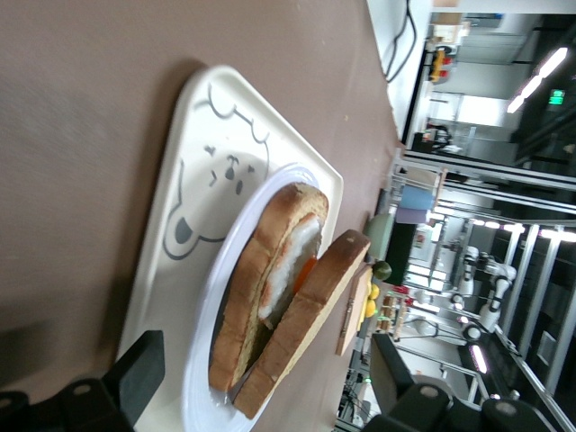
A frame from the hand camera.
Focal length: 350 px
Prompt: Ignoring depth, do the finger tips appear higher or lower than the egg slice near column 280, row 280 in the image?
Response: lower

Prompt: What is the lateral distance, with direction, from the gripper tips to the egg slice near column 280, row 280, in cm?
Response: right: 0.3

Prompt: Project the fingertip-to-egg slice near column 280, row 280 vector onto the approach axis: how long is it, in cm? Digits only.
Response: 6.7

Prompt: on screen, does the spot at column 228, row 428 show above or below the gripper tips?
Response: below

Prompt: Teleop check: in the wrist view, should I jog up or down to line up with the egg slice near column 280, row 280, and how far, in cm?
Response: up: 1.7

